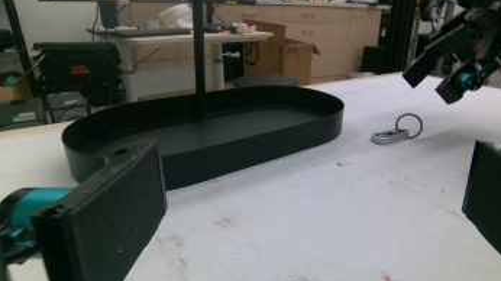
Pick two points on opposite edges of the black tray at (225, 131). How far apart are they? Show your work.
Actual size ≈ 25.4 cm
Edge pixels: (68, 157), (340, 120)
Apparent size = √((340 − 68)² + (157 − 120)²) = 275 px
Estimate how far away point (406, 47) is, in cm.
150.4
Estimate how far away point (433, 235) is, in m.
0.21
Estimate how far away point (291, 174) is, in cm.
27.6
